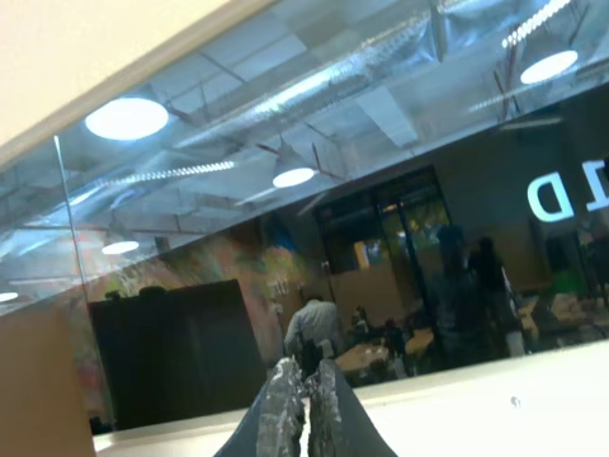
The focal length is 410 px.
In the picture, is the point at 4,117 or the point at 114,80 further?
the point at 4,117

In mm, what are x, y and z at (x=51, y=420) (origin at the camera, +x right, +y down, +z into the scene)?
(-637, 484, 1037)

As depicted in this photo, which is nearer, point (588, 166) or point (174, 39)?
point (588, 166)

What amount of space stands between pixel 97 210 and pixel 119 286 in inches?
10.50

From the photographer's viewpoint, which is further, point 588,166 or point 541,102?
point 541,102

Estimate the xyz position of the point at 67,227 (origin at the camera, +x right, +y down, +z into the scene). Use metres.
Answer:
(-0.781, -0.002, 1.363)

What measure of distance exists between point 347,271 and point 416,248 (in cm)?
16.8

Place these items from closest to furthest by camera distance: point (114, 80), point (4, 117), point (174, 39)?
point (174, 39) → point (114, 80) → point (4, 117)

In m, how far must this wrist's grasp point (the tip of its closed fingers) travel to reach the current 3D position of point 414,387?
0.790

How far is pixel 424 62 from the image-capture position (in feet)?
2.982

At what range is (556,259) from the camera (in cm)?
75.4

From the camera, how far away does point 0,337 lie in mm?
1011

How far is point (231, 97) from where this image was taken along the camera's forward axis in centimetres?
110.0

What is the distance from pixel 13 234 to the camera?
147.8 cm

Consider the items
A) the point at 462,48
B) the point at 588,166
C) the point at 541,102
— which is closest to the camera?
the point at 588,166

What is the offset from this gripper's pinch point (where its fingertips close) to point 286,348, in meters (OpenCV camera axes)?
(-0.045, 0.253, 0.895)

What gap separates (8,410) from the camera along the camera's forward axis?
0.968 meters

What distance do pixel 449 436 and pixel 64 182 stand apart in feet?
4.384

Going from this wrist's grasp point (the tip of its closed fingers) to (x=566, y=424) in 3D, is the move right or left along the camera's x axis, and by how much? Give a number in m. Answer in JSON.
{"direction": "right", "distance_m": 0.443}

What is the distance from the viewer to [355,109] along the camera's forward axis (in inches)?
38.40

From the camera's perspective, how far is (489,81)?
0.839 meters

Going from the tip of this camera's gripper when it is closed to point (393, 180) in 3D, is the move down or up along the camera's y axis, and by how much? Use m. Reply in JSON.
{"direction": "up", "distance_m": 0.140}

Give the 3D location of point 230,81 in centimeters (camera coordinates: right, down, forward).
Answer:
(-19.2, -38.0, 106.6)

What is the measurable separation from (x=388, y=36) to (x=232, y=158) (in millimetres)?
495

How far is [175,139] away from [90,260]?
491 mm

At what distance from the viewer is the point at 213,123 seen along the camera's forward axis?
1.125 metres

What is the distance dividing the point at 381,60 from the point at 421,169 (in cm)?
28.5
